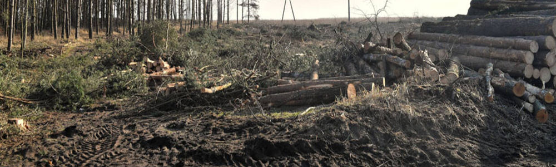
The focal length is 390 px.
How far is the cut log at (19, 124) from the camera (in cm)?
586.7
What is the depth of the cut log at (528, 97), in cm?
672.3
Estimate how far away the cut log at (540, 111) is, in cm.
642.2
